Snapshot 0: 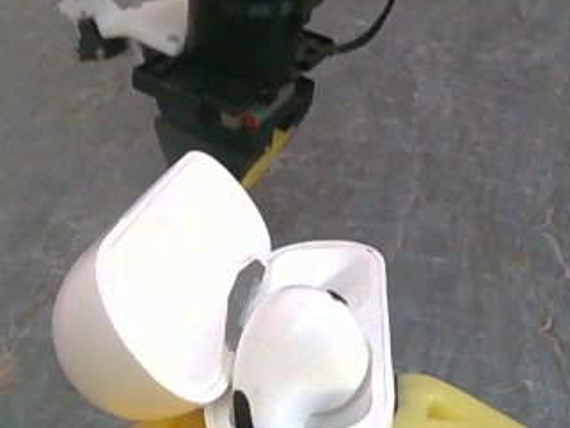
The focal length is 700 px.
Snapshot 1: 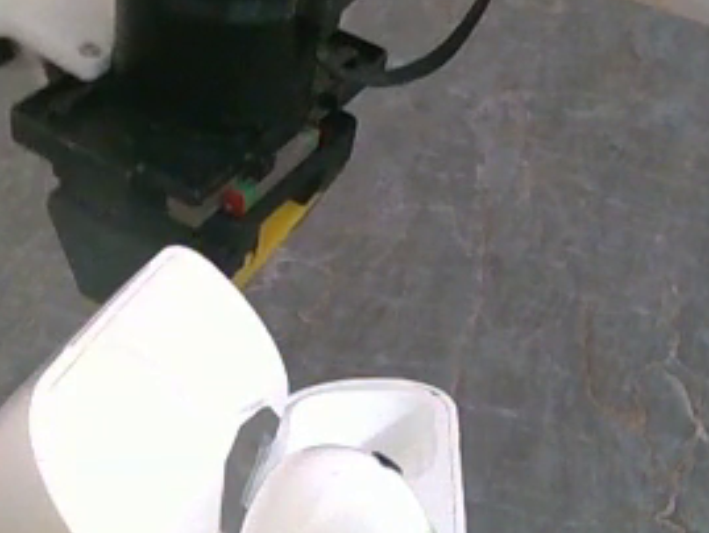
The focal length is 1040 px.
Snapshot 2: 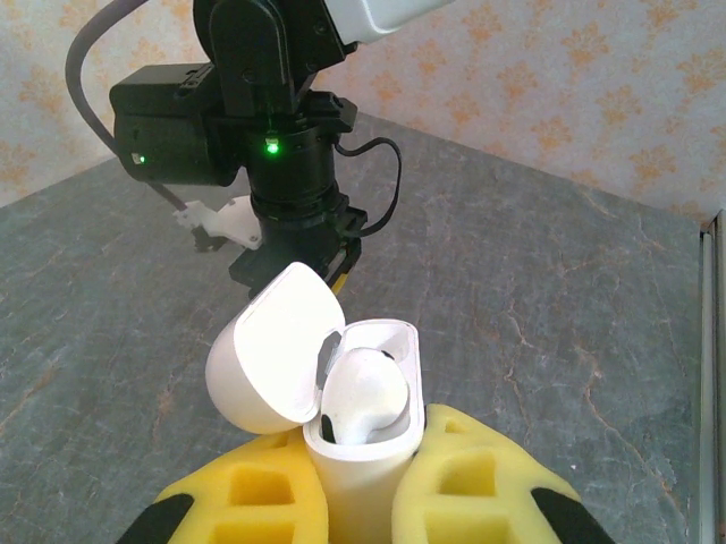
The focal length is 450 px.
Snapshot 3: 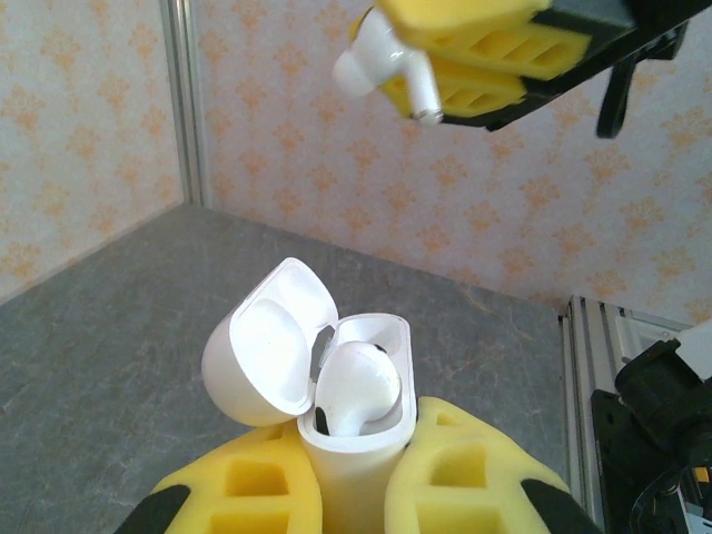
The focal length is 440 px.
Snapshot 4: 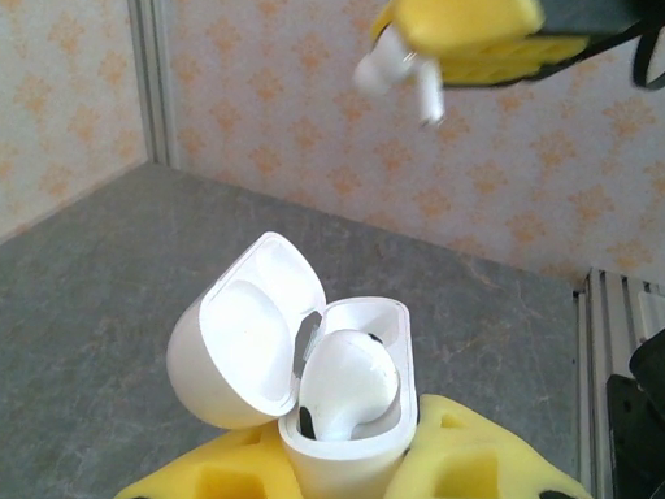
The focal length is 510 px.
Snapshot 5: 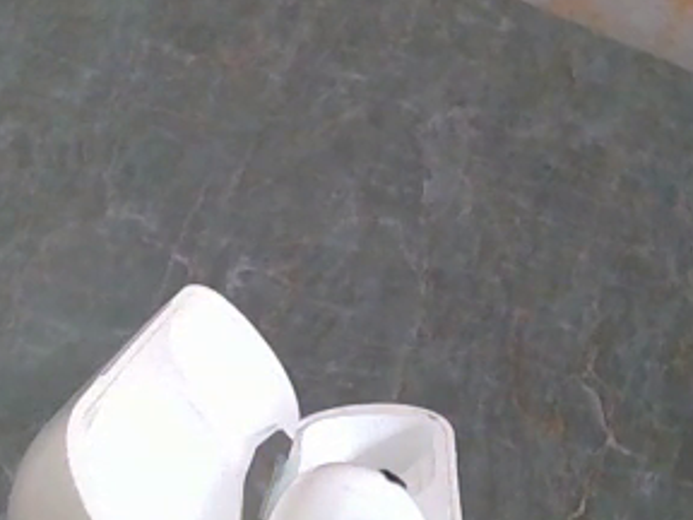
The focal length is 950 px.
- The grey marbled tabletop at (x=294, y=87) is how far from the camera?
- Looking through the camera, the grey marbled tabletop at (x=294, y=87) is about 57.5 centimetres away.
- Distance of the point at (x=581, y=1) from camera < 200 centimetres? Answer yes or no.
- yes
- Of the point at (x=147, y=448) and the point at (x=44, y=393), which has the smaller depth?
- Comparing the point at (x=147, y=448) with the point at (x=44, y=393), the nearer to the camera is the point at (x=147, y=448).
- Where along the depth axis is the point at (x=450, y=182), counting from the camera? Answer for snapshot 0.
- The camera is separated from the point at (x=450, y=182) by 45.3 centimetres.
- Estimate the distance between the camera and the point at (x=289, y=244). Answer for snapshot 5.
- The distance between the lens and the point at (x=289, y=244) is 47.9 centimetres.
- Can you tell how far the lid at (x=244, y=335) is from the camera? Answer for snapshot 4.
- The camera is separated from the lid at (x=244, y=335) by 7.8 centimetres.
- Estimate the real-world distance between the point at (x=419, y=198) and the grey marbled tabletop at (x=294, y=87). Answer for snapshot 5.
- Measured in 3D, the distance from the point at (x=419, y=198) to the grey marbled tabletop at (x=294, y=87) is 11.4 centimetres.
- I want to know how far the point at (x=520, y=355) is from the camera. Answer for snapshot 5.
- Judging by eye, the point at (x=520, y=355) is 45.1 centimetres from the camera.
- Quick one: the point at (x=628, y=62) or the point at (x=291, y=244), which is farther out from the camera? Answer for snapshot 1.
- Between the point at (x=291, y=244) and the point at (x=628, y=62), the one lying at greater depth is the point at (x=628, y=62).
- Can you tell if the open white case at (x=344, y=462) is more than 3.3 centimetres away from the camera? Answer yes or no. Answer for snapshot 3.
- yes
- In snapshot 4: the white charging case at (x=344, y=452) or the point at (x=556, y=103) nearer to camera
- Between the white charging case at (x=344, y=452) and the point at (x=556, y=103), the one closer to the camera is the white charging case at (x=344, y=452).
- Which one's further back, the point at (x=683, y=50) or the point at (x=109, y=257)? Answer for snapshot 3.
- Between the point at (x=683, y=50) and the point at (x=109, y=257), the one lying at greater depth is the point at (x=109, y=257).
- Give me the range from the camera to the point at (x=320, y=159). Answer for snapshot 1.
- Measured from the camera, the point at (x=320, y=159) is 31.0 centimetres away.
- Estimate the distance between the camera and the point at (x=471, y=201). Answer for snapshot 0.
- The camera depth at the point at (x=471, y=201) is 44.2 centimetres.
